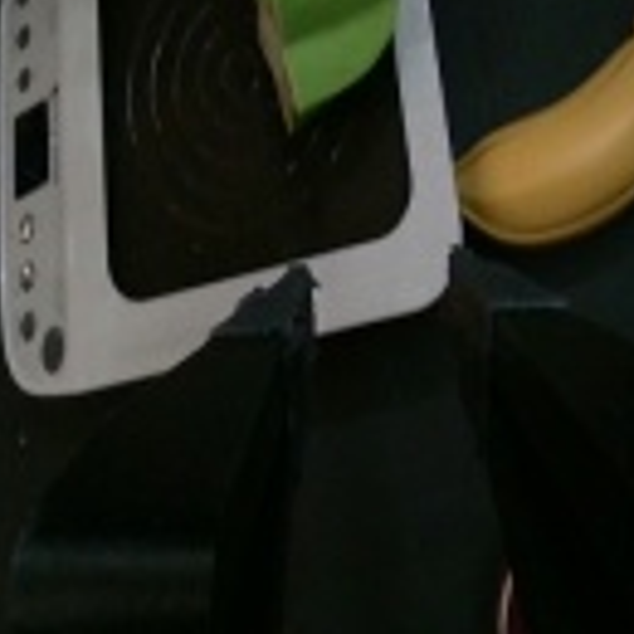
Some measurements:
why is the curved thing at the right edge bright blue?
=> it isn't blue, it's yellow-orange
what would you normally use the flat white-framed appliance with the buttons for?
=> it's normally used for heating or cooking food.
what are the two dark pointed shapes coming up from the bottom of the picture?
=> the gripper's fingers
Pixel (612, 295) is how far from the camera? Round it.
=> I'd say 27 centimetres.
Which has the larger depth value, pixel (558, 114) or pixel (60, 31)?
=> Pixel (60, 31) is further.
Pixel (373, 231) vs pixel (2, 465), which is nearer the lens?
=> Pixel (373, 231) is nearer.
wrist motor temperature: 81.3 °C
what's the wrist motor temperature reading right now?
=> the wrist motor is reading 81.3 °c.
